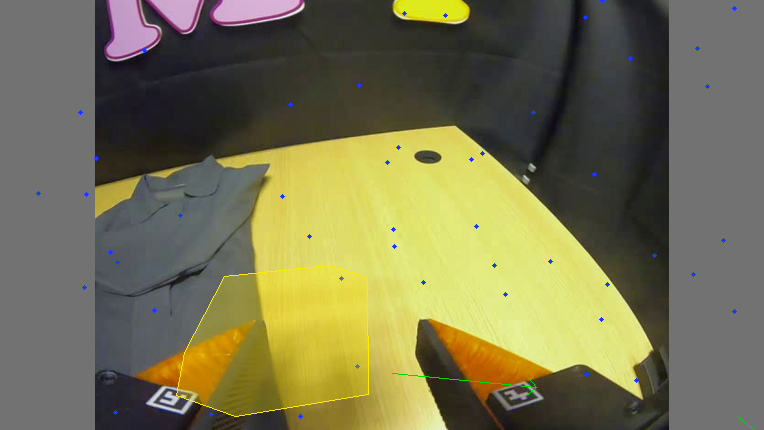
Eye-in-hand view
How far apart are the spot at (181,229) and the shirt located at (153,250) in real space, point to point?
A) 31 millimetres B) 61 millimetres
B
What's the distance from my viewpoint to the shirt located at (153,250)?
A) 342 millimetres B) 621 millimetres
A
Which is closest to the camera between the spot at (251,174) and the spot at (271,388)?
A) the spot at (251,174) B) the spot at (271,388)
B
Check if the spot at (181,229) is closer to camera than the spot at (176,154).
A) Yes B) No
A
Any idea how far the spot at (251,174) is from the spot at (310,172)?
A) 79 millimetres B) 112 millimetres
B
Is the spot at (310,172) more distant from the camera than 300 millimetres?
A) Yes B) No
A
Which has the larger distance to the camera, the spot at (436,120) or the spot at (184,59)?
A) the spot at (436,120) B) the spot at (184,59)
A
